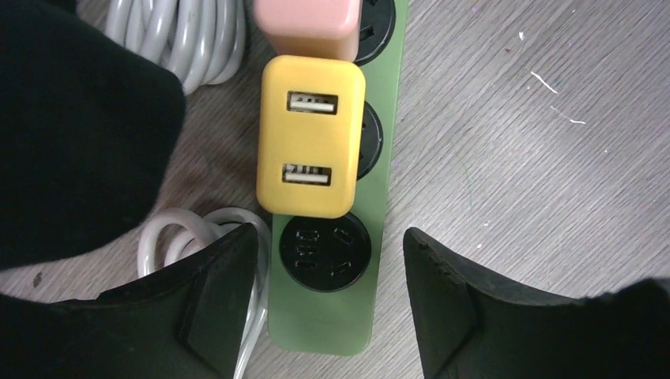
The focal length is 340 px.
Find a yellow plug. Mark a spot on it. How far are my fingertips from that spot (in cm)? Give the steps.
Where the fingertips would meet: at (329, 232), depth ≈ 14.9 cm
Yellow plug: at (313, 92), depth ≈ 8.1 cm
Ahead = object depth - fingertip depth = 8.1 - 14.9 = -6.8 cm
Right of the fingertips ≈ -0.3 cm
Down from the fingertips ≈ -4.1 cm
Straight-line distance = √(ahead² + right² + down²) = √((-6.8)² + (-0.3)² + (-4.1)²) = 7.9 cm
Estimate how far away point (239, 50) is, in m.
0.136
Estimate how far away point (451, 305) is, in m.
0.086
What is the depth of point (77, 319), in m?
0.046
